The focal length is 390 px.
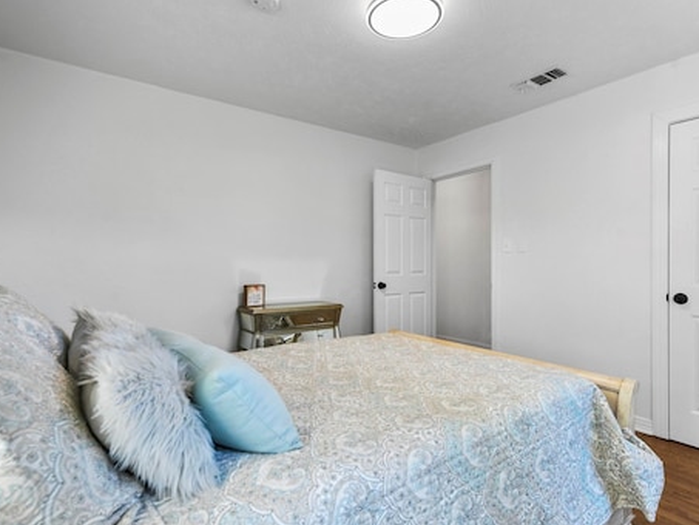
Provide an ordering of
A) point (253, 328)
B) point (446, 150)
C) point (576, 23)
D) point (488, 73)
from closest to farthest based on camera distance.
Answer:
point (576, 23) → point (488, 73) → point (253, 328) → point (446, 150)

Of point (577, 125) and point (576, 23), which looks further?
point (577, 125)

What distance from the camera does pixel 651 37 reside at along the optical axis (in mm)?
2287

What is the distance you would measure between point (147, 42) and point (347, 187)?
2119mm

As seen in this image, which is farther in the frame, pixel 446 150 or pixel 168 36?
pixel 446 150

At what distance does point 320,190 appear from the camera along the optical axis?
3.88 m

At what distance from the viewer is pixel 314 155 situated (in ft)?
12.6

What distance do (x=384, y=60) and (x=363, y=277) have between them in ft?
7.16

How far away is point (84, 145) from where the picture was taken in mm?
2816

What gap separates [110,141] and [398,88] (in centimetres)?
217

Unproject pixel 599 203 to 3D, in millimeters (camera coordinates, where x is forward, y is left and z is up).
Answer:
(2931, -1915, 453)

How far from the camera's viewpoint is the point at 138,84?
9.77 feet

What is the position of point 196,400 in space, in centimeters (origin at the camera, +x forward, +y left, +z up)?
(95, 37, -33)

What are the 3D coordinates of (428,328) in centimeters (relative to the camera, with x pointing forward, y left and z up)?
(441, -90, -75)

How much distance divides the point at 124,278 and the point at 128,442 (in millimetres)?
2535

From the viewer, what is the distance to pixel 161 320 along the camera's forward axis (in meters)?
3.07

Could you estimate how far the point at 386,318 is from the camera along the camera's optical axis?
402 centimetres

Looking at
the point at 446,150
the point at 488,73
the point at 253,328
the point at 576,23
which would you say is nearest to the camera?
the point at 576,23

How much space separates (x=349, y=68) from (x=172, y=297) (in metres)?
2.17

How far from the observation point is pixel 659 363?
259 cm

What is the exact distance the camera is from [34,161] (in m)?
2.67

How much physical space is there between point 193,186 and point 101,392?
273 centimetres
